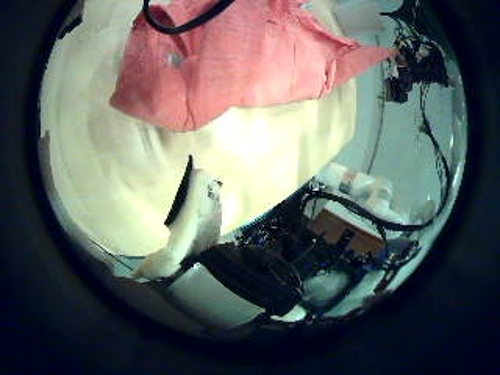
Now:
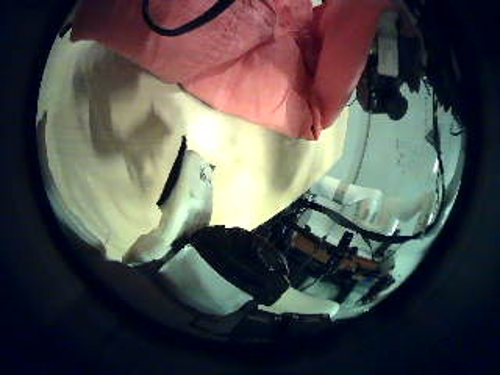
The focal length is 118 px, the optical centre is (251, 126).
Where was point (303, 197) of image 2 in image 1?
[309, 186]
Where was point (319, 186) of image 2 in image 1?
[325, 175]
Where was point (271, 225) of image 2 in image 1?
[272, 217]
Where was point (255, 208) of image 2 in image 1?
[234, 211]
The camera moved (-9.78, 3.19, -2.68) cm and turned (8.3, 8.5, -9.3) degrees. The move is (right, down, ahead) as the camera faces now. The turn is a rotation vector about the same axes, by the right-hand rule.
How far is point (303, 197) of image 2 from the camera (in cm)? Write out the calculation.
In image 1: (309, 186)
Lens distortion: too large to triangulate
Depth by eye ≈ 44.0 cm
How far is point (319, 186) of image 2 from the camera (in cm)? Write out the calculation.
In image 1: (325, 175)
Lens distortion: too large to triangulate
Depth by eye ≈ 41.5 cm
